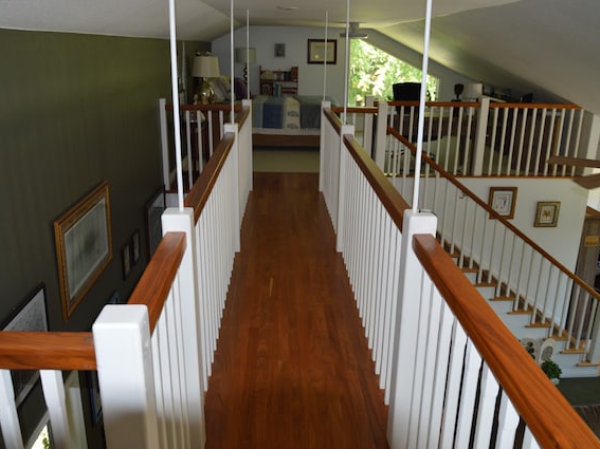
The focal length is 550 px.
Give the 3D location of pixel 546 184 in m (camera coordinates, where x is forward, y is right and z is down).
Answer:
(7.52, 3.38, -0.55)

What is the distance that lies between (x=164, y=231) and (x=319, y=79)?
1143cm

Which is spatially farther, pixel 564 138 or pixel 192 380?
pixel 564 138

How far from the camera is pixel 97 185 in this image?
419cm

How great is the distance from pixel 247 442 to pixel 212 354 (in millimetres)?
482

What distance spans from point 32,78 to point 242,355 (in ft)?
6.43

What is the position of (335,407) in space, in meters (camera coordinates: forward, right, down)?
(2.30, 0.15, 0.77)

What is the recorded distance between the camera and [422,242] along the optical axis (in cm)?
163

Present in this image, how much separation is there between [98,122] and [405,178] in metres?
3.51

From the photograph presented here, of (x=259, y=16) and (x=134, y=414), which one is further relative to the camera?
(x=259, y=16)

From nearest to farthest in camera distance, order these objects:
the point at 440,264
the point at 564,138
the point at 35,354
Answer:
the point at 35,354, the point at 440,264, the point at 564,138

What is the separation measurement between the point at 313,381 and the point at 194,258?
98cm

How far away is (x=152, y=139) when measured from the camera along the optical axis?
6081 mm

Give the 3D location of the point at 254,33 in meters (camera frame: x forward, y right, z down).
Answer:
(12.24, -1.02, -4.28)

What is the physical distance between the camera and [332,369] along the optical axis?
2551 millimetres

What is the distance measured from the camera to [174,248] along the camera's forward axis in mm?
1543

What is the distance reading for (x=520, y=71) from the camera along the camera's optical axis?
753cm

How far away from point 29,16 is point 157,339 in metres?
2.21

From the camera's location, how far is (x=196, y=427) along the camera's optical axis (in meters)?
1.92

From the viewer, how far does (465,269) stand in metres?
5.95

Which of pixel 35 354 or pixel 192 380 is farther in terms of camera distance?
pixel 192 380

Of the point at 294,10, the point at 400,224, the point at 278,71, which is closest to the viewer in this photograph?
the point at 400,224

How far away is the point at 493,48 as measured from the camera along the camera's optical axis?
286 inches
